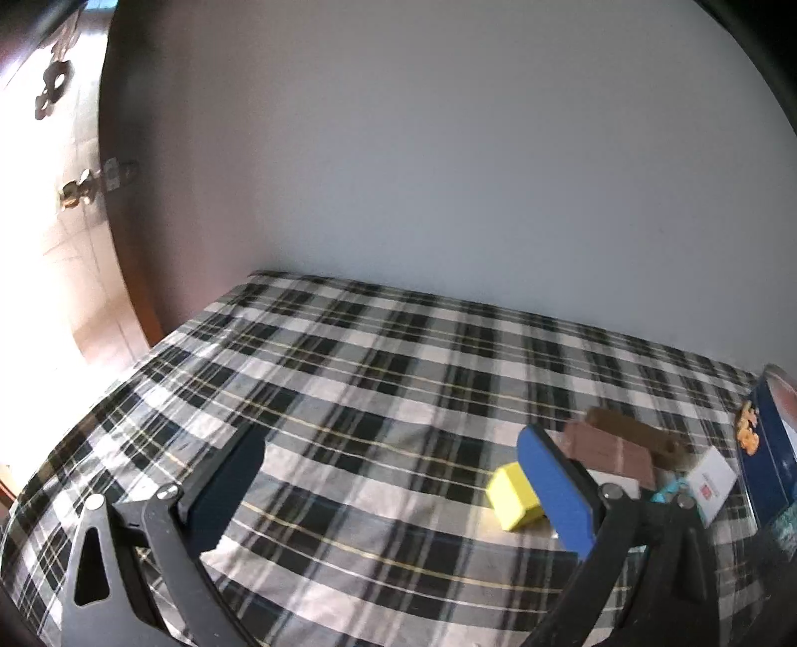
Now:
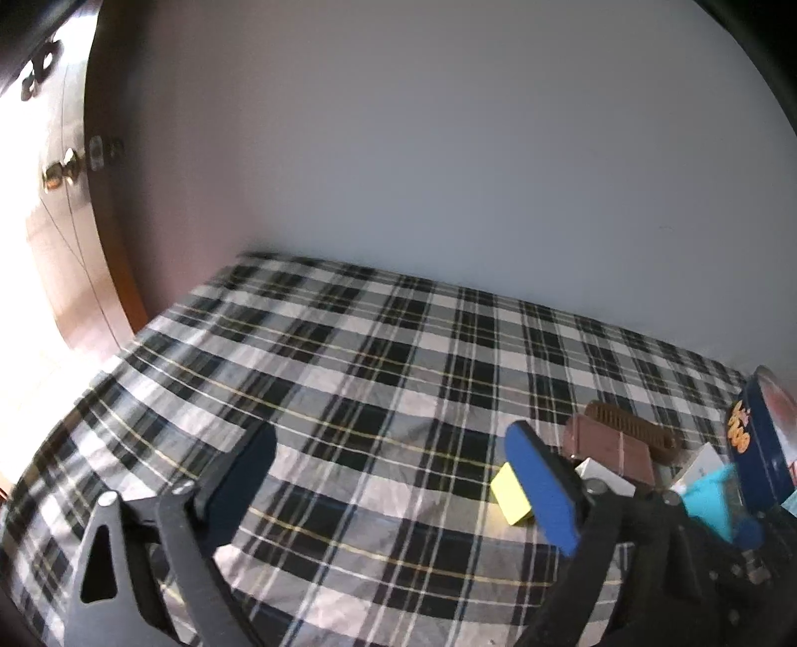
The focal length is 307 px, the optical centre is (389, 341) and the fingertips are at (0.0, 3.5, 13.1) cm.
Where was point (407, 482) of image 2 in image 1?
[401, 485]
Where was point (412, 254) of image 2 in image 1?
[415, 266]
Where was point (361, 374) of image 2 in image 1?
[362, 384]
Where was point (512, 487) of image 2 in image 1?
[507, 493]
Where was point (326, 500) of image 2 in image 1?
[322, 500]
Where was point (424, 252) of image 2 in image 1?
[427, 267]
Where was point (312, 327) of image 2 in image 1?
[317, 341]
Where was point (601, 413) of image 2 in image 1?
[601, 420]
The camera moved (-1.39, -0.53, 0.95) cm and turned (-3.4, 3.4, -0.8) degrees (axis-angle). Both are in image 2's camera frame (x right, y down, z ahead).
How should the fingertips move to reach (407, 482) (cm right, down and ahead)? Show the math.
Same point in image 1: (401, 485)
Lens distortion: small
Corrected for the turn = (401, 485) rotated by (3.4, -3.4, 0.8) degrees = (381, 463)
Shift in x = 381 - 407 = -26 px
Pixels from centre = 381 - 389 = -8 px
Depth = (focal length · move right - pixels from centre · move ahead) / shift = (307 · (-1.39) - (-8) · 0.95) / (-26) = (-426.73 - (-7.6)) / (-26) = -419.13 / (-26) = 16.1 cm
Right of the camera ≈ 1.0 cm
Down from the camera ≈ 8.0 cm
Offset = (right, down, depth) - fingertips = (1.0, 8.0, 16.1) - (0.0, 3.5, 13.1) = (1.0, 4.5, 3.0) cm
Would the fingertips close on that exact spot? no
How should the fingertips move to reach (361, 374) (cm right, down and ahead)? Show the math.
Same point in image 1: (362, 384)
Lens distortion: small
Corrected for the turn = (362, 384) rotated by (3.4, -3.4, 0.8) degrees = (343, 365)
Shift in x = 343 - 361 = -18 px
Pixels from centre = 343 - 389 = -46 px
Depth = (focal length · move right - pixels from centre · move ahead) / shift = (307 · (-1.39) - (-46) · 0.95) / (-18) = (-426.73 - (-43.7)) / (-18) = -383.03 / (-18) = 21.3 cm
Right of the camera = (x - centre x) · depth / focal length = (361 - 389) · 21.3 / 307 = -1.9 cm
Down from the camera = (y - centre y) · depth / focal length = (374 - 341) · 21.3 / 307 = 2.3 cm
Offset = (right, down, depth) - fingertips = (-1.9, 2.3, 21.3) - (0.0, 3.5, 13.1) = (-1.9, -1.2, 8.2) cm
Would the fingertips close on that exact spot? no
